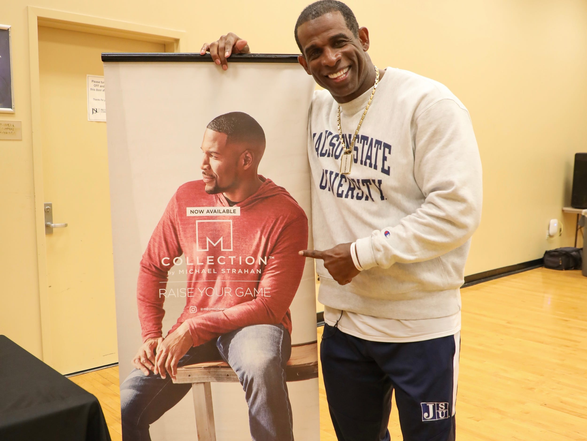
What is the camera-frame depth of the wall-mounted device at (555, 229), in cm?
652.0
